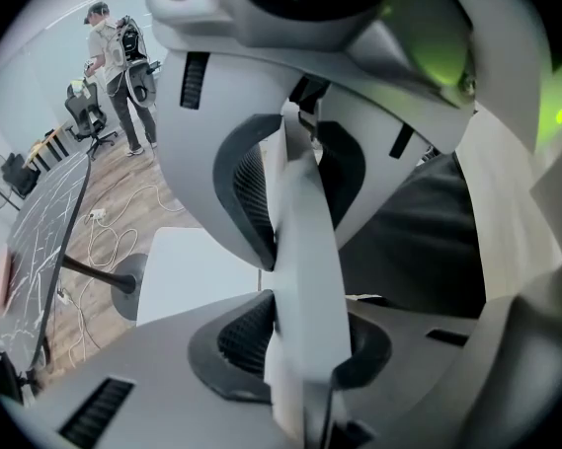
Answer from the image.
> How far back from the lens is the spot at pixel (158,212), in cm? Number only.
94.3
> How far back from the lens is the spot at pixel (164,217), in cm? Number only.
93.1
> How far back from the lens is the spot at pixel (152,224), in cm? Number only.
89.7
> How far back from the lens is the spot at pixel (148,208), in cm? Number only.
94.6
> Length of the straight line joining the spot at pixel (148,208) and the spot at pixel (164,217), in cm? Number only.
20.2
